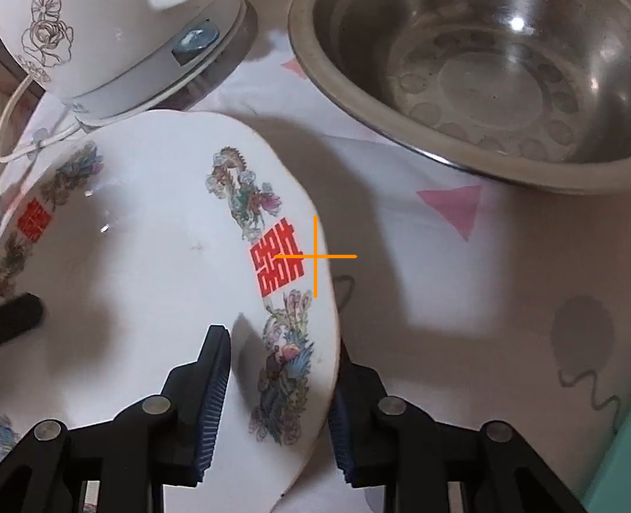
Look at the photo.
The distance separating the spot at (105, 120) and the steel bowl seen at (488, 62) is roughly 22 centimetres.
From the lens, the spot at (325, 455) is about 11 centimetres away.
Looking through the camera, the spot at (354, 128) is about 15 centimetres away.
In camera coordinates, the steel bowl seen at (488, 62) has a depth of 15 centimetres.
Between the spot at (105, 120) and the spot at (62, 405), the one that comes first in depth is the spot at (62, 405).
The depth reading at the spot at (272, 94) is 18 centimetres.
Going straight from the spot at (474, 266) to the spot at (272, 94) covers 13 centimetres.
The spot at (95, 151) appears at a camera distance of 15 centimetres.
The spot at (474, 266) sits 12 centimetres from the camera.
